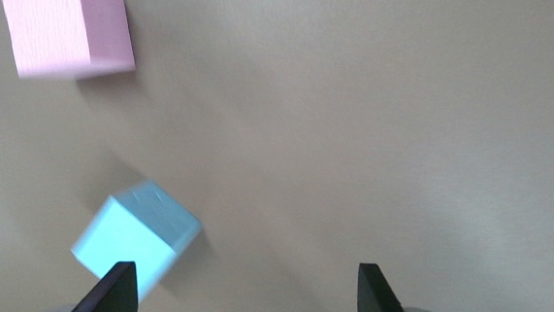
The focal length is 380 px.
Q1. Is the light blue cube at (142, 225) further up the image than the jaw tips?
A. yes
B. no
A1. A. yes

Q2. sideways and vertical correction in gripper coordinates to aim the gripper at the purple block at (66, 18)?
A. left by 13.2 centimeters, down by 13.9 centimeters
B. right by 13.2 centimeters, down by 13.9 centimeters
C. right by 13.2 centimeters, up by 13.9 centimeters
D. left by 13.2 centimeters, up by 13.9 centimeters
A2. D. left by 13.2 centimeters, up by 13.9 centimeters

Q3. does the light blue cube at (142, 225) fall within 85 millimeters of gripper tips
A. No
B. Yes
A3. A. No

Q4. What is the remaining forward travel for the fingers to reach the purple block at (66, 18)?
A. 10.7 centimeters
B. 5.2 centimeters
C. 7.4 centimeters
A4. A. 10.7 centimeters

